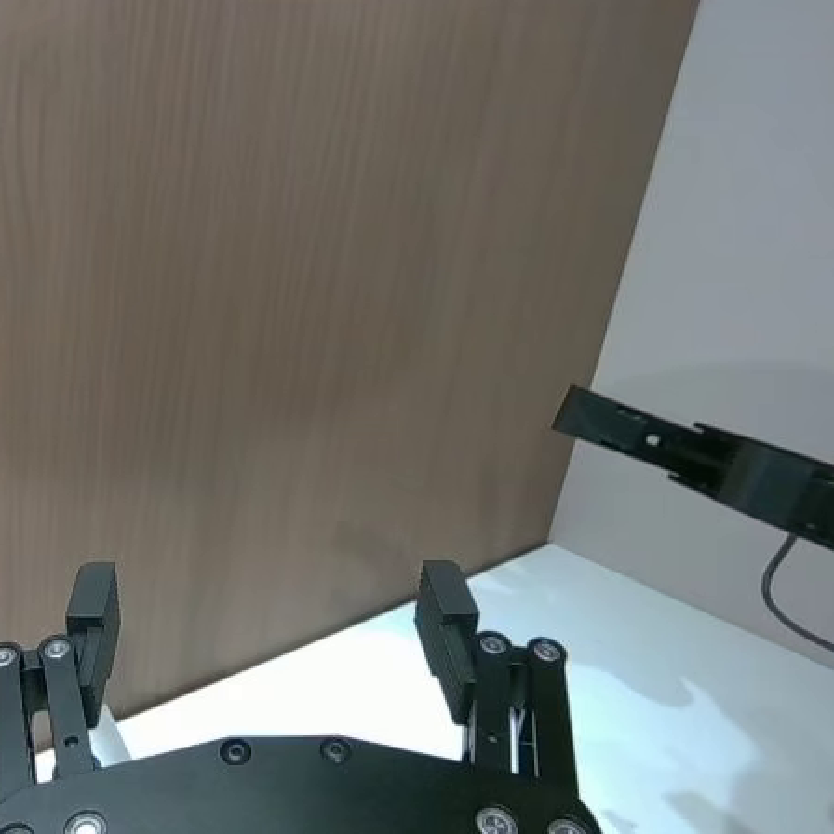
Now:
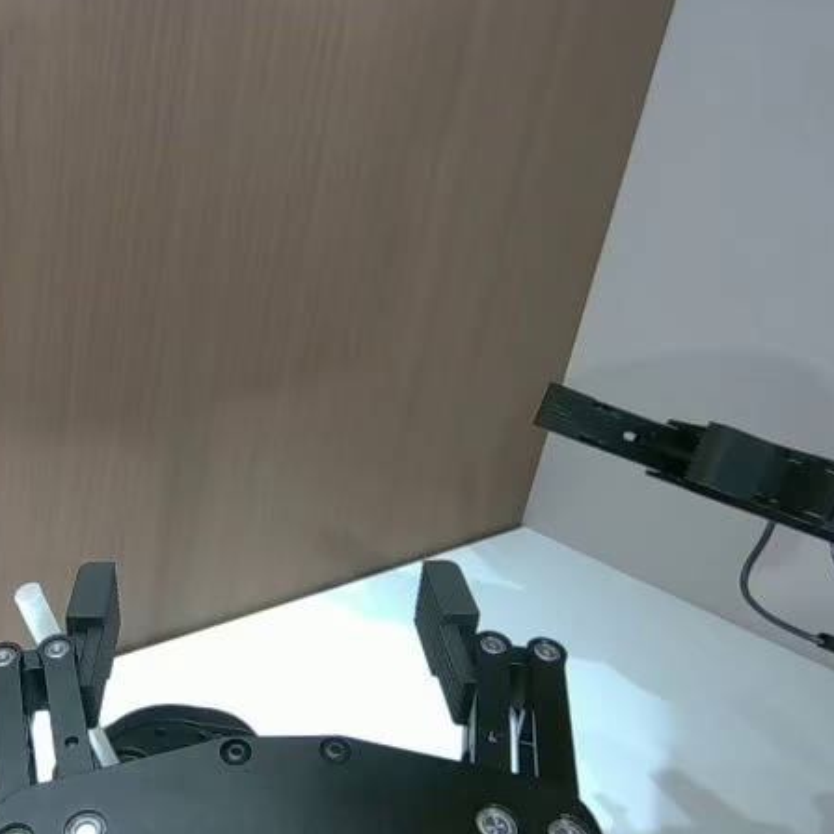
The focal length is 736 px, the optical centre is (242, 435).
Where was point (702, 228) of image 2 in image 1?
[734, 232]
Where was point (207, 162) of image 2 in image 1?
[239, 185]
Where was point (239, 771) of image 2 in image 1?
on the gripper
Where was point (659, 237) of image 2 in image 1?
[688, 242]
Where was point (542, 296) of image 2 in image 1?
[569, 306]
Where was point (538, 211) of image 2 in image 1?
[567, 219]
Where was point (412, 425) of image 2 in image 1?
[442, 446]
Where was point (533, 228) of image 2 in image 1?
[562, 236]
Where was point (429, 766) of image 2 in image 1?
on the gripper
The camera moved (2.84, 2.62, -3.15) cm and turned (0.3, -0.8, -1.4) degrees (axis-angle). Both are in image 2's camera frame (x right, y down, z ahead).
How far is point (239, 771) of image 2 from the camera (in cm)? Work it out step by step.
Match in image 1: it moves with the camera, so can't triangulate
Depth ≈ 10.7 cm
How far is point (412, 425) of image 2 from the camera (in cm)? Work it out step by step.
Match in image 1: (442, 446)
Lens distortion: small
With the camera's turn undone = (442, 446) rotated by (-0.3, 0.8, 1.4) degrees = (453, 455)
Parallax in x = 453 - 412 = 41 px
Pixels from centre = 453 - 242 = 211 px
Depth = (focal length * move right - pixels from centre * move ahead) / parallax = (736 * 2.84 - 211 * (-3.15)) / 41 = (2090.24 - (-664.65)) / 41 = 2754.89 / 41 = 67.2 cm
